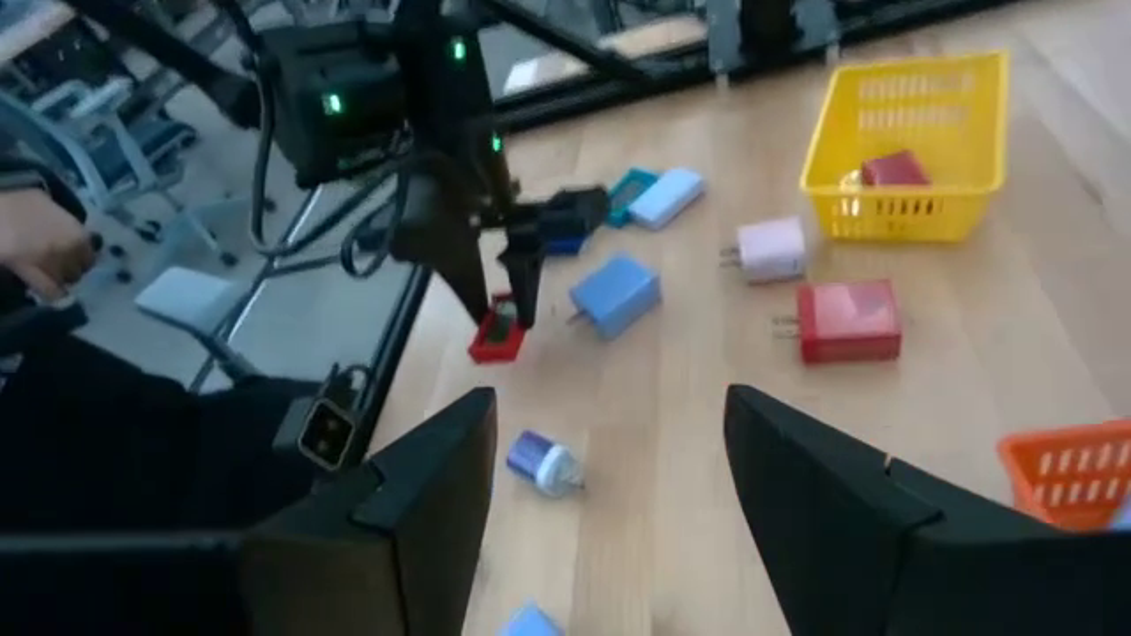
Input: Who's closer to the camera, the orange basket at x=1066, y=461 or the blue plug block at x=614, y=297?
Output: The orange basket is closer to the camera.
